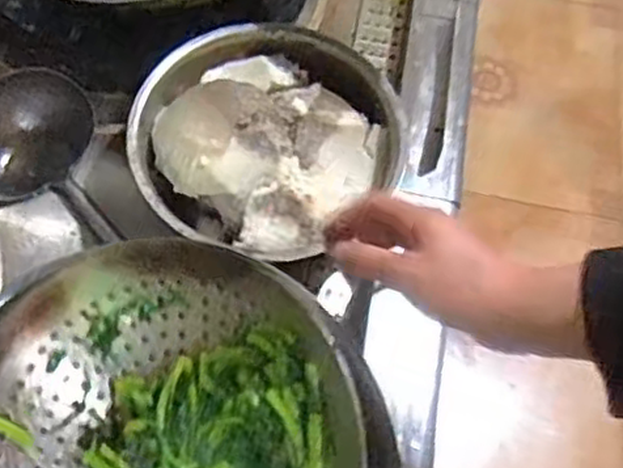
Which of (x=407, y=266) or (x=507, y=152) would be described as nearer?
(x=407, y=266)

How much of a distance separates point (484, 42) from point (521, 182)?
357mm

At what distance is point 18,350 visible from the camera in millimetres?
557

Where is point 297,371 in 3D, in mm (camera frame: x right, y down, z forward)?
(-10, 88, 528)

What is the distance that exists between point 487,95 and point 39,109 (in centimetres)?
121.7

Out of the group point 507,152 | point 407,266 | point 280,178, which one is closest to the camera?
point 407,266

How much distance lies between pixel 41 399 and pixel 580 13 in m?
1.70

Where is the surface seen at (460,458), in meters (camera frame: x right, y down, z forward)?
(0.248, 0.374, 1.407)

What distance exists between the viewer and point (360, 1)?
886mm

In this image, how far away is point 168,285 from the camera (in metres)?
0.56

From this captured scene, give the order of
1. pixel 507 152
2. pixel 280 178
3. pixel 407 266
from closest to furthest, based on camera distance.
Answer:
pixel 407 266, pixel 280 178, pixel 507 152

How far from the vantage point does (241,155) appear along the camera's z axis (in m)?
0.65

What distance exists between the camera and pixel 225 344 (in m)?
0.57

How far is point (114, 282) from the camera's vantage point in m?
0.56

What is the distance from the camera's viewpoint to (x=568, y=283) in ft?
1.54

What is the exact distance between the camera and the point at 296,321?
52.7cm

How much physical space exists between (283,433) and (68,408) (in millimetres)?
164

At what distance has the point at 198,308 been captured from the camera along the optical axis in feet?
1.87

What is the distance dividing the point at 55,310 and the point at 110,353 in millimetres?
52

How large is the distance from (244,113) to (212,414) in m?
0.25

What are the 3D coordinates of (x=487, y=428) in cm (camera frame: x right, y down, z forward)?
(29.4, 32.2, 140.0)

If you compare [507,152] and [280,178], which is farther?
[507,152]
